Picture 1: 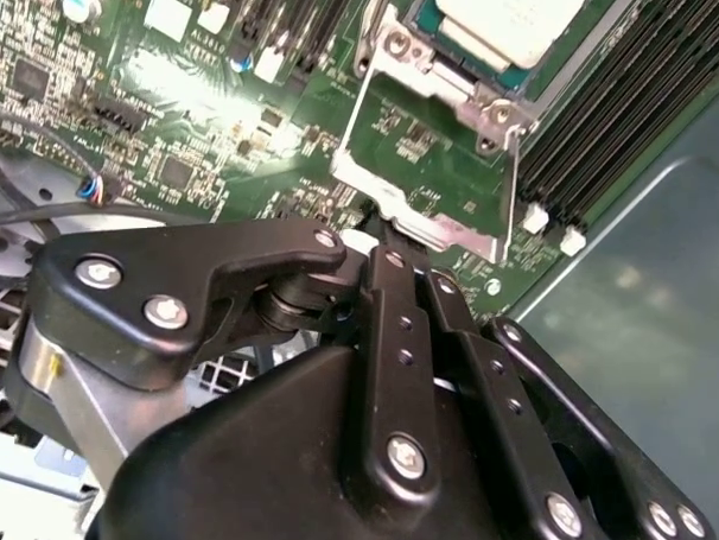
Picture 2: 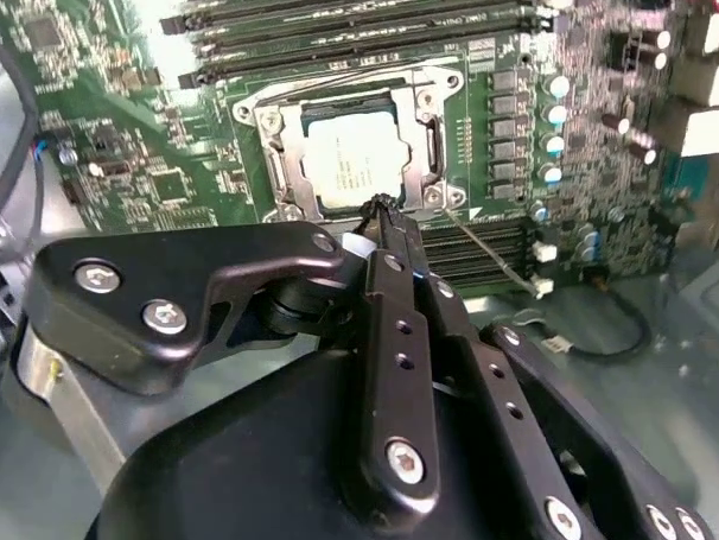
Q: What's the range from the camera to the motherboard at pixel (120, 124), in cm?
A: 21 cm.
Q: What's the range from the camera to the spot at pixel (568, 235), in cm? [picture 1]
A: 19 cm.
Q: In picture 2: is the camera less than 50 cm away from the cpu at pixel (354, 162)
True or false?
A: True.
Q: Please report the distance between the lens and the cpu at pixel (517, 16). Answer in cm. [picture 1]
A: 15 cm.
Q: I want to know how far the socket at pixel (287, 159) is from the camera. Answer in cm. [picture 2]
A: 22 cm.
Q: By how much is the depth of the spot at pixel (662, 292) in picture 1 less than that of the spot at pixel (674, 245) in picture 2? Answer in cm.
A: 6 cm.
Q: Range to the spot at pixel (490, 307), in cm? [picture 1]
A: 23 cm.
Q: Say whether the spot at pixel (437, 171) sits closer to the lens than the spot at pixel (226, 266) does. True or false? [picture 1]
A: False.
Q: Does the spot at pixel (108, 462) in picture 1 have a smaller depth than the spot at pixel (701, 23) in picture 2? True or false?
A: True.
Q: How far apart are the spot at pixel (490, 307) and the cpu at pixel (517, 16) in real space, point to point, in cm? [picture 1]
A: 13 cm.
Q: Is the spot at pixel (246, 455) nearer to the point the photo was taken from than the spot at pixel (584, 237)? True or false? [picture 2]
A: True.
